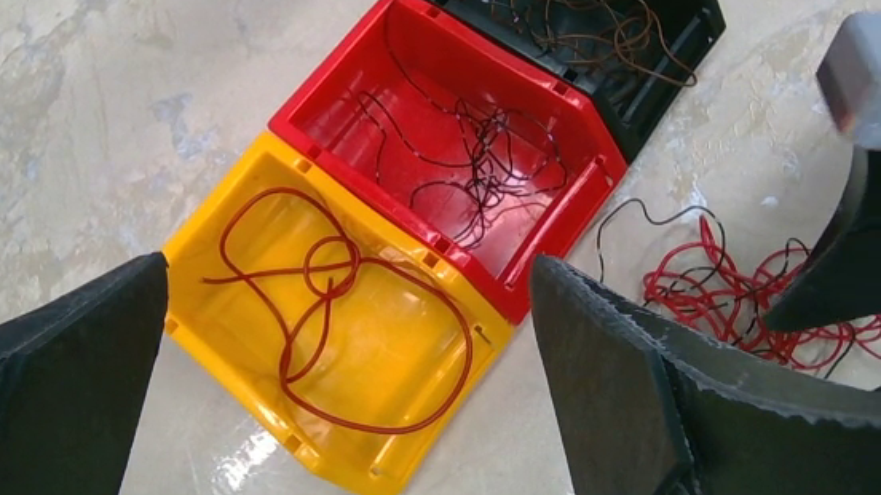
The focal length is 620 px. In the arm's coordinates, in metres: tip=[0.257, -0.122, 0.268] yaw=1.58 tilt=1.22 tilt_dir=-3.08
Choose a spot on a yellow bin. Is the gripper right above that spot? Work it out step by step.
Yellow bin: pixel (390, 364)
Where the gripper would land: (417, 357)
Error right in the image ≈ -0.017 m
Error up in the image ≈ -0.004 m
Image right, in the arm's axes = (cos(yaw), sin(yaw)) = (cos(1.58), sin(1.58)) = (-0.009, 1.000)
Image up, in the arm's axes = (-sin(yaw), cos(yaw)) = (-1.000, -0.009)
Move = error right × image right + error up × image up = -0.017 × (-0.009, 1.000) + (-0.004) × (-1.000, -0.009) = (0.004, -0.017) m
New position = tip + move = (0.257, -0.122) + (0.004, -0.017) = (0.261, -0.139) m
Distance to move = √(0.004² + (-0.017)²) = 0.017 m
Lined up (within 0.02 m)? 0.017 < 0.02, so yes
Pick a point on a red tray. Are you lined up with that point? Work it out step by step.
Red tray: pixel (414, 72)
Where the gripper would land: (417, 357)
Error right in the image ≈ 0.002 m
Error up in the image ≈ 0.194 m
Image right, in the arm's axes = (cos(yaw), sin(yaw)) = (cos(1.58), sin(1.58)) = (-0.009, 1.000)
Image up, in the arm's axes = (-sin(yaw), cos(yaw)) = (-1.000, -0.009)
Move = error right × image right + error up × image up = 0.002 × (-0.009, 1.000) + 0.194 × (-1.000, -0.009) = (-0.194, 0.000) m
New position = tip + move = (0.257, -0.122) + (-0.194, 0.000) = (0.063, -0.122) m
Distance to move = √((-0.194)² + 0.000²) = 0.194 m
Lined up (within 0.02 m)? 0.194 ≥ 0.02, so no
